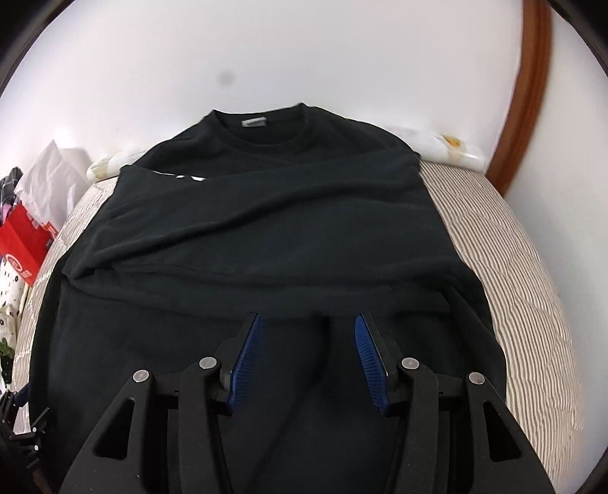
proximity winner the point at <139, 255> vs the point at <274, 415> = point at <274, 415>
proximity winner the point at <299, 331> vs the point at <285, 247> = point at <299, 331>
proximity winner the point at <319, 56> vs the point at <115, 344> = point at <115, 344>
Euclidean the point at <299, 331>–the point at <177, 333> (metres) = 0.115
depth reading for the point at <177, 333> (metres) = 0.187
